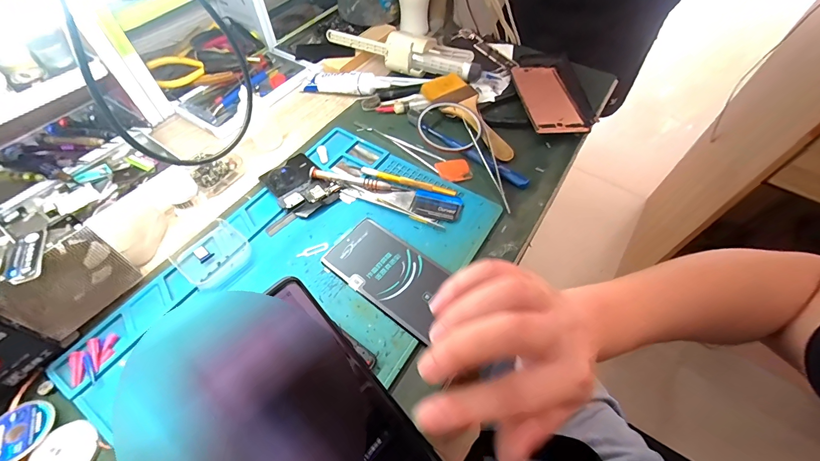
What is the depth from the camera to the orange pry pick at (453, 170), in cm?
43.7
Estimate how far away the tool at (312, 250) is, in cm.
37.0
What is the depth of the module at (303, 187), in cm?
41.9
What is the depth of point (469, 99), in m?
0.468
